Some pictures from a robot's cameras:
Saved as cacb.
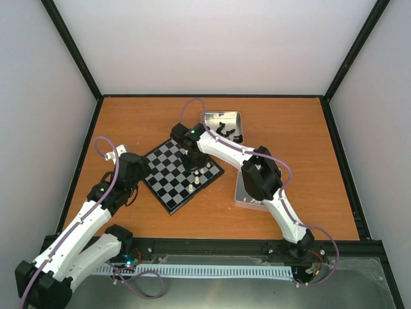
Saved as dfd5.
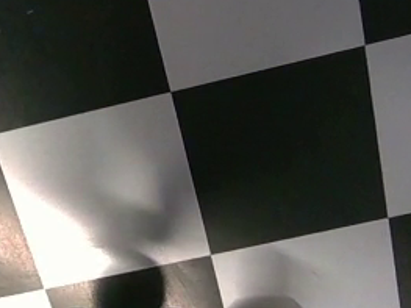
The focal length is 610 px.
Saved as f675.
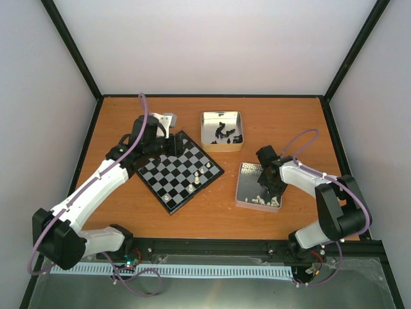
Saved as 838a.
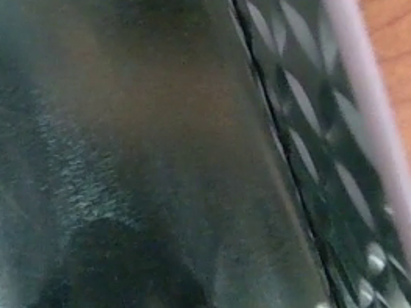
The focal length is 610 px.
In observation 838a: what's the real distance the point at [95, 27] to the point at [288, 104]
roughly 1.2 in
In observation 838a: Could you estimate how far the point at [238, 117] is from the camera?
roughly 3.6 in
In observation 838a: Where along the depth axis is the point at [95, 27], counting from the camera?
roughly 3.4 in
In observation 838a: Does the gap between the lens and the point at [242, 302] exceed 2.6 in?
yes
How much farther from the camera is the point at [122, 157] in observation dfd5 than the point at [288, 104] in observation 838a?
0.9 in
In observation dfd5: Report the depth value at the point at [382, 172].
roughly 4.3 in
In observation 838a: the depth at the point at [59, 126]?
roughly 3.5 in
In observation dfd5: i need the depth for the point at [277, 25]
roughly 3.8 in
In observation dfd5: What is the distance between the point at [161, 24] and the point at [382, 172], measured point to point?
roughly 1.8 in
